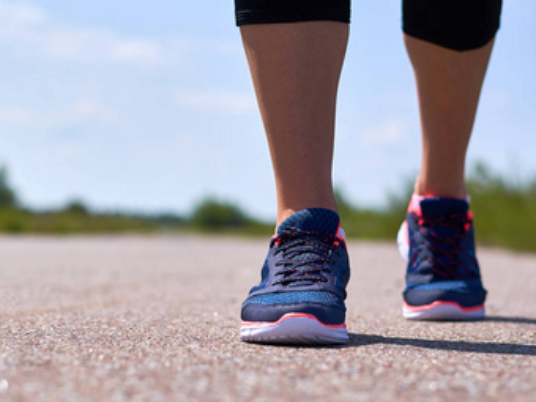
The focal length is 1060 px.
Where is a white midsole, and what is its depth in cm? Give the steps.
Position in the image: (294, 331)
Endpoints: (240, 330), (346, 331)
Apparent size = √((346 − 240)² + (331 − 330)²) = 106 px
True size ≈ 9.5 cm
Depth = focal length × true size ÷ apparent size = 1060 × 9.5 ÷ 106 = 95.0 cm
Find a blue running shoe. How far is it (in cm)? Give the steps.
Position in the image: (301, 284)
Endpoints: (281, 342), (327, 210)
Apparent size = √((327 − 281)² + (342 − 210)²) = 140 px
True size ≈ 13.4 cm
Depth = focal length × true size ÷ apparent size = 1060 × 13.4 ÷ 140 = 101.5 cm
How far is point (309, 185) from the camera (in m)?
1.02
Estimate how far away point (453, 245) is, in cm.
124.7
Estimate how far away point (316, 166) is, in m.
1.02
